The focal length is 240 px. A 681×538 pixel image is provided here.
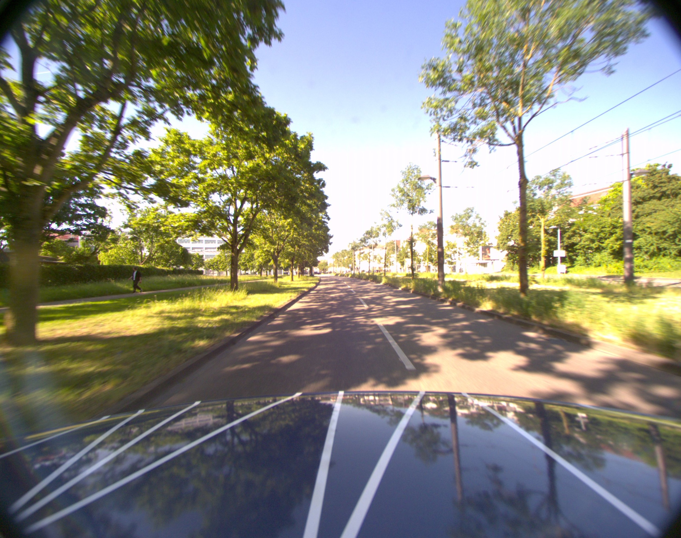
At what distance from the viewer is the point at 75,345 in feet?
16.7

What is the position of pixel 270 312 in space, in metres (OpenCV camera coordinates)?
(-2.62, 1.50, 8.75)

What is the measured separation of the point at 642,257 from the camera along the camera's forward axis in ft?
80.4

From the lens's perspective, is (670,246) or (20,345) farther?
(670,246)

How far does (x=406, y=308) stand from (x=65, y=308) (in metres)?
13.7

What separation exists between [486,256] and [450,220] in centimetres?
2400

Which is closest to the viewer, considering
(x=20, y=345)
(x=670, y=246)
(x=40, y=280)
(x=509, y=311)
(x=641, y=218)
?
(x=20, y=345)

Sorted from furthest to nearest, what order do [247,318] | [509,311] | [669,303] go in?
1. [669,303]
2. [247,318]
3. [509,311]

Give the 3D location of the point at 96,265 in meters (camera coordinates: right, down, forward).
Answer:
(-25.51, -0.62, 24.89)

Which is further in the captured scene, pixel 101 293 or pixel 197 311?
pixel 101 293

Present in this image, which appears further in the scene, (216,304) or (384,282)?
(384,282)

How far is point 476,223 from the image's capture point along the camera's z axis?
2658cm

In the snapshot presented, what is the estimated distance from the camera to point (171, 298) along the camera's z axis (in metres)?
13.2

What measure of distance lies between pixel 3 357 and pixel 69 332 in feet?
7.90

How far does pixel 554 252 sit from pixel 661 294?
29.7 m

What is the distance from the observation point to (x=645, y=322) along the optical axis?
4705 millimetres

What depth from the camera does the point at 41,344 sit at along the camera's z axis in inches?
203

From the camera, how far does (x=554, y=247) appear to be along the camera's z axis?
31413 mm

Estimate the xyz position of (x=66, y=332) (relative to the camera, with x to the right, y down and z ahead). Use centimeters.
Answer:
(-727, 160, 632)

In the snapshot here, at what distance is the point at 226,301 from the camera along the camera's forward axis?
10.9 metres

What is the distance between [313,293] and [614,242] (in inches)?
1283

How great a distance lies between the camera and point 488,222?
25261mm

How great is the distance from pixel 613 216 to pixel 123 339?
4256cm
